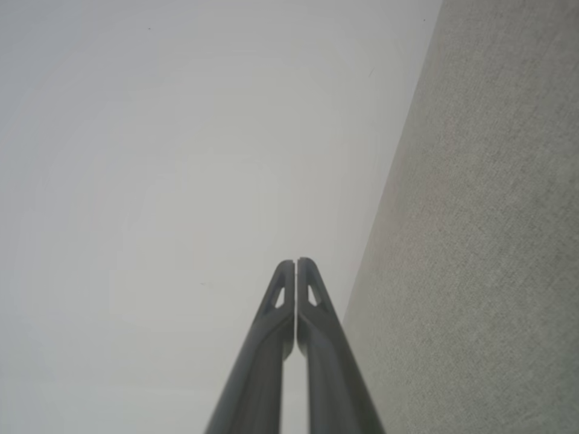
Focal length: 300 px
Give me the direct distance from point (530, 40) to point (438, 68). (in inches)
5.0 inches
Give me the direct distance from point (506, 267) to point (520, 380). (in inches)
2.4 inches
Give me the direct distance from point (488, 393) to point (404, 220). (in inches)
6.8 inches
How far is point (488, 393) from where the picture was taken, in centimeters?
17.7 centimeters
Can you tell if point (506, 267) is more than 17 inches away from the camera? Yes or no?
no
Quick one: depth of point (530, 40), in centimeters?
16.4 centimeters
